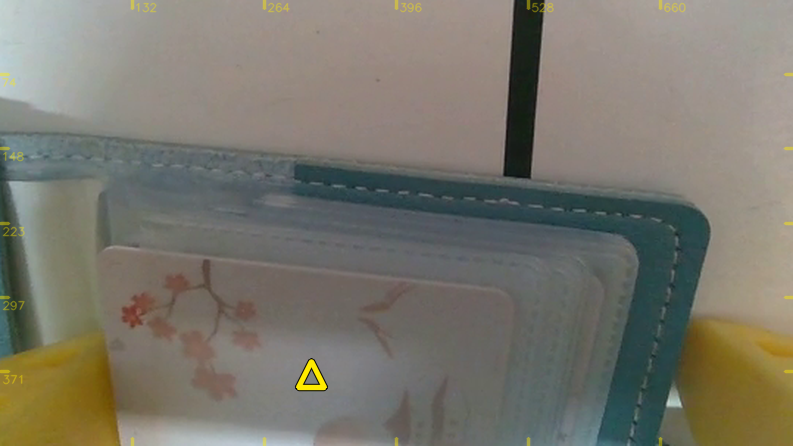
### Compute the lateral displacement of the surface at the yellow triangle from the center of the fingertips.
left 1.4 cm

